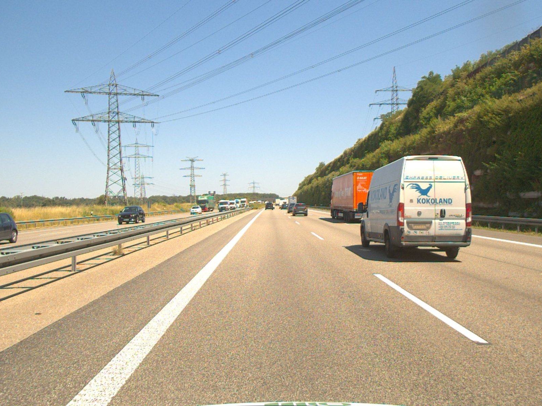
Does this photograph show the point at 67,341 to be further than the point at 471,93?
No

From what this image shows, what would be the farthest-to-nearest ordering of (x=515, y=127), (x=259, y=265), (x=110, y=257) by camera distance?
(x=515, y=127) → (x=110, y=257) → (x=259, y=265)

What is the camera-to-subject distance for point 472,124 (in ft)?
148

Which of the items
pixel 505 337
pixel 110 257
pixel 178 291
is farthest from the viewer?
pixel 110 257

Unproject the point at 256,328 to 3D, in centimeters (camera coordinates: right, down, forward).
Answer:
(-17, 147, 672)

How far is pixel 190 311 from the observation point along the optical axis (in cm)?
787

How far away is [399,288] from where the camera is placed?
32.9 feet

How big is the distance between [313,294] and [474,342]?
3.60 m

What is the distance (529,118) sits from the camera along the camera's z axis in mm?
36102

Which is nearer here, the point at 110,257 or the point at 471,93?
the point at 110,257

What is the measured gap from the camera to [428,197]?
13287 millimetres

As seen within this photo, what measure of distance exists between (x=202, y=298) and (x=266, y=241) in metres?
13.7

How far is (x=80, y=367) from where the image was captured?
17.0ft

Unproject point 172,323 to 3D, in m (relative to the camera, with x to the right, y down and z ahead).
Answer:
(-1.27, 1.48, 7.08)

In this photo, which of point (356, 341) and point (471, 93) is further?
point (471, 93)

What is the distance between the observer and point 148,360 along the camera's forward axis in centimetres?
538

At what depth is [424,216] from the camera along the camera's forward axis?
522 inches

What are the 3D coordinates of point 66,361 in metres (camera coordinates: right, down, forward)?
(-2.00, 1.48, 5.39)

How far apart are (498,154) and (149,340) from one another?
39120mm

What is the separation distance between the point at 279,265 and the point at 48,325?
7.58 meters

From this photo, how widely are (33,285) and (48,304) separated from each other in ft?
8.39

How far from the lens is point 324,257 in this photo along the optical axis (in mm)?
15814

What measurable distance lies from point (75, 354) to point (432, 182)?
391 inches
